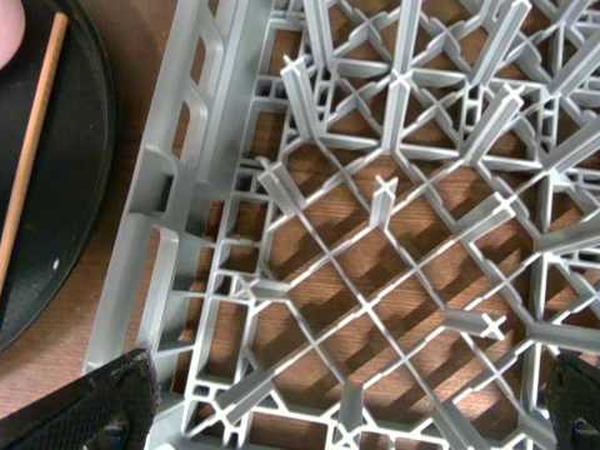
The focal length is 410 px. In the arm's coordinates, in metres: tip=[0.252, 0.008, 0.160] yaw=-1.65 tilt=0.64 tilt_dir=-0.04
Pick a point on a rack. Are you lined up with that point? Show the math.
Rack: at (374, 199)
Spot straight below the gripper: (355, 332)
Offset right in the picture: about 0.009 m
Offset up in the picture: about 0.064 m
Picture right, in the arm's axes = (cos(yaw), sin(yaw)) = (cos(-1.65), sin(-1.65)) = (-0.079, -0.997)
Picture up, in the arm's axes = (-sin(yaw), cos(yaw)) = (0.997, -0.079)
Move = offset right * picture right + offset up * picture up = 0.009 * (-0.079, -0.997) + 0.064 * (0.997, -0.079) = (0.063, -0.014) m
Goal = tip + move = (0.252, 0.008) + (0.063, -0.014) = (0.315, -0.006) m
Length of the move = sqrt(0.063^2 + (-0.014)^2) = 0.065 m
Lined up (within 0.02 m)? 0.065 >= 0.02, so no
